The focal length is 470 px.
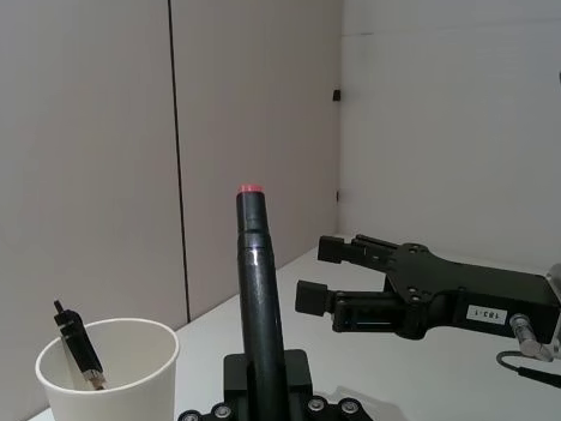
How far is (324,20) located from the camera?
0.731 m

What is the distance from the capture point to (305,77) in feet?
2.321

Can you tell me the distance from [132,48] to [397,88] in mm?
455

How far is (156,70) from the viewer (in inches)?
18.28

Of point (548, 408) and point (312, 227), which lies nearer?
point (548, 408)

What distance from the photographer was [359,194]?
834 mm

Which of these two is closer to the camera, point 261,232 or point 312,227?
point 261,232

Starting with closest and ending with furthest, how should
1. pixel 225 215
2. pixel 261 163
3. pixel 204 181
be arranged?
pixel 204 181
pixel 225 215
pixel 261 163

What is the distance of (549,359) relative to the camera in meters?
0.270

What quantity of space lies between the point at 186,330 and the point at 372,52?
0.517 m

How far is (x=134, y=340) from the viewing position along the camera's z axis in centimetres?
33.4

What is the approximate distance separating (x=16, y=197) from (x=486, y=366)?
1.552 feet

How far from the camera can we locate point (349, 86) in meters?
0.799

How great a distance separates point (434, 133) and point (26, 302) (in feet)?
1.989

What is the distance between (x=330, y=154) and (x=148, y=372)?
555 mm

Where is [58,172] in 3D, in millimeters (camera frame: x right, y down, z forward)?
(-189, -33, 387)

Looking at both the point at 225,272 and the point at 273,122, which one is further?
the point at 273,122

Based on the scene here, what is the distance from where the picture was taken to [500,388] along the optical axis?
1.519 feet

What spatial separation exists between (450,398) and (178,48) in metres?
0.433

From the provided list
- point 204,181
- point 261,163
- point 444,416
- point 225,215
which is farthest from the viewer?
point 261,163

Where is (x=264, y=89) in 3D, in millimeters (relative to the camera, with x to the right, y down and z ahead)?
(-22, -160, 625)

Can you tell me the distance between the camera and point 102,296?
0.446 metres

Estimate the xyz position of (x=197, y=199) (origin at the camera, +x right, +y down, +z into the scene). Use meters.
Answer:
(-0.097, -0.013, 0.546)
